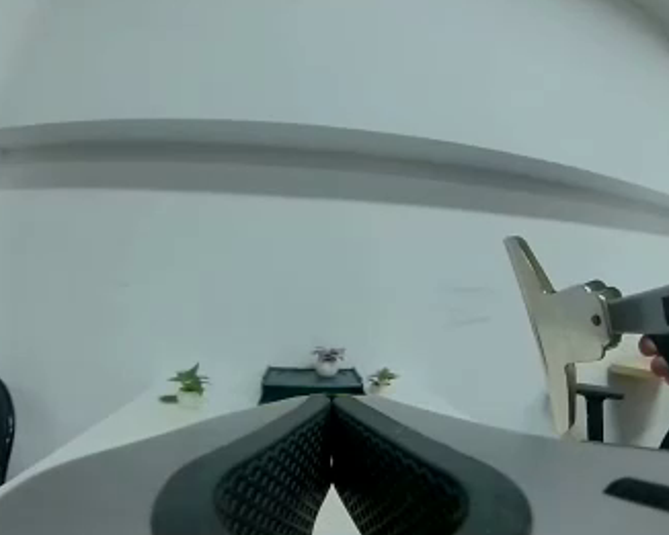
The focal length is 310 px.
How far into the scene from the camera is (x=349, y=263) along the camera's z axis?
36.37 inches

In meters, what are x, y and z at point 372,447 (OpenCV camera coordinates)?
(0.012, 0.055, 0.088)

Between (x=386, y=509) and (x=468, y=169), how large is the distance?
112.9cm

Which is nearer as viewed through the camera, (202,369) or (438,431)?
(438,431)

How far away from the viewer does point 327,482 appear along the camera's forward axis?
104 mm

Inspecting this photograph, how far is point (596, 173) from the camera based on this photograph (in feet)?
3.090

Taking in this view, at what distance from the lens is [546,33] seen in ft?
3.150

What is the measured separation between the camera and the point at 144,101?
0.704 meters

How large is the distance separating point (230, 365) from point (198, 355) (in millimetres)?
99

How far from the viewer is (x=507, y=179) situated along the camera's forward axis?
41.24 inches

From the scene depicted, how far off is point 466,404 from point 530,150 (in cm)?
86.3

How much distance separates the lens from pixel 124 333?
800 mm

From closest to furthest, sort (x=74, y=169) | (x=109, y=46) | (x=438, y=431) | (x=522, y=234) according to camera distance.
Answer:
1. (x=438, y=431)
2. (x=109, y=46)
3. (x=74, y=169)
4. (x=522, y=234)

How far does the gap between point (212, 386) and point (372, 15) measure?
127.3cm

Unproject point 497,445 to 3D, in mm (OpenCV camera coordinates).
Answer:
(43, 49, 73)

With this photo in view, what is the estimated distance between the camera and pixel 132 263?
2.697ft

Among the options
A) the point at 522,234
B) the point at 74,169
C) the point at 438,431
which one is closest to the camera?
the point at 438,431

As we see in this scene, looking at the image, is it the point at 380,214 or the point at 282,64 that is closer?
the point at 282,64

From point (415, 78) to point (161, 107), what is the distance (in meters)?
0.751

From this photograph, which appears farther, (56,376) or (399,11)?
(399,11)

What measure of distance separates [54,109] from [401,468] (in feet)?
3.779

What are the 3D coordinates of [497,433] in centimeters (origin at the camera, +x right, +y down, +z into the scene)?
(4.7, 4.9, 7.9)

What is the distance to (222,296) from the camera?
85.7cm
